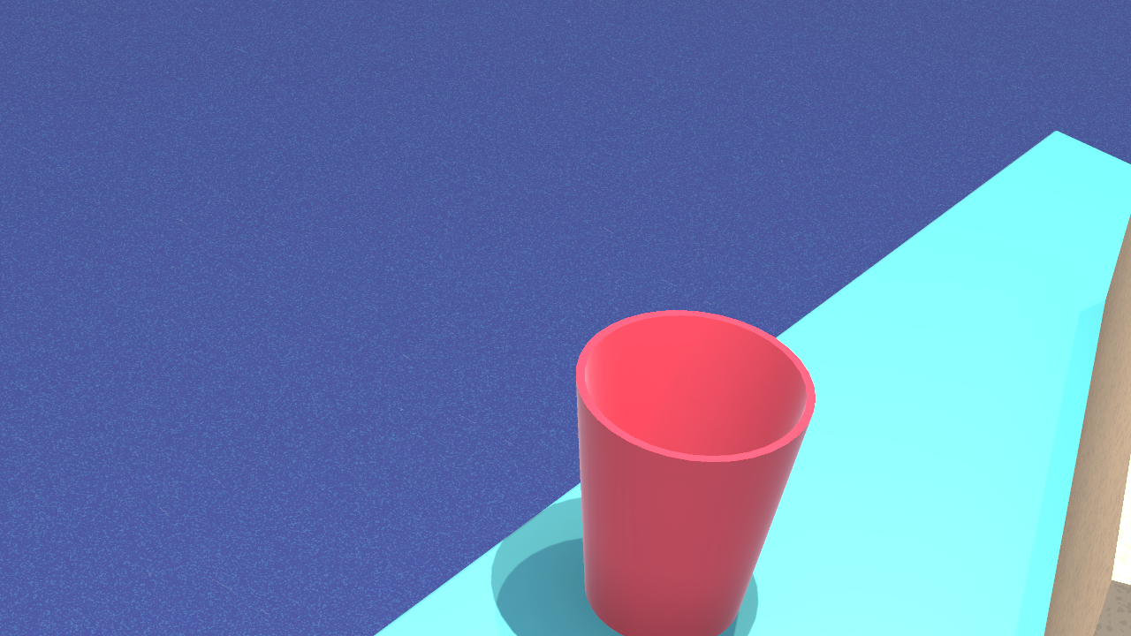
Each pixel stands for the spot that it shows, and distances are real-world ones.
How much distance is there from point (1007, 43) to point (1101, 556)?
2.527m

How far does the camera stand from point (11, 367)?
2325mm

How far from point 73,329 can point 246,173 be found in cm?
35.5

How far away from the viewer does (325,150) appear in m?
2.707

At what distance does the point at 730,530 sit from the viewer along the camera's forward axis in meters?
0.741

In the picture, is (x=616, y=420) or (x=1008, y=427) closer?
(x=616, y=420)

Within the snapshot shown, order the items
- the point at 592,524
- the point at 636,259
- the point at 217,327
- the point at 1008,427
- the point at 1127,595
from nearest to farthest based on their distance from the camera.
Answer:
the point at 1127,595 < the point at 592,524 < the point at 1008,427 < the point at 217,327 < the point at 636,259

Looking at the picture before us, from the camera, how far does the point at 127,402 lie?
2298 mm

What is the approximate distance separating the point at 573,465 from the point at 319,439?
0.854ft

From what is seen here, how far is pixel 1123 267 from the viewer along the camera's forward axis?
89.6 cm

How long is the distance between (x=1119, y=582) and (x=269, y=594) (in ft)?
5.208

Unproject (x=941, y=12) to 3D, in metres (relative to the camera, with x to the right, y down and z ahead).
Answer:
(0.527, -0.428, 3.128)

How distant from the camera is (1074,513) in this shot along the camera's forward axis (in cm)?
80.2

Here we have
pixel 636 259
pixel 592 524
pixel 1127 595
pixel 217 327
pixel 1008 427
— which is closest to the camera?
pixel 1127 595

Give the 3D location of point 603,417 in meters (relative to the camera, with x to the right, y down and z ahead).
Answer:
(0.013, 0.032, 0.726)

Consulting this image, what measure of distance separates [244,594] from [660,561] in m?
1.394

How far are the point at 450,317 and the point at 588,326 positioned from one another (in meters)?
0.154

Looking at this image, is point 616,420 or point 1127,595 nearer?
point 1127,595

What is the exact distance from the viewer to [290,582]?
6.920 ft

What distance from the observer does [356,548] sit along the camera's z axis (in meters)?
2.154

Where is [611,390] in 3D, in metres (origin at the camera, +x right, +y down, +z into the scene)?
(0.016, 0.025, 0.776)

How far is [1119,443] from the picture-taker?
26.29 inches
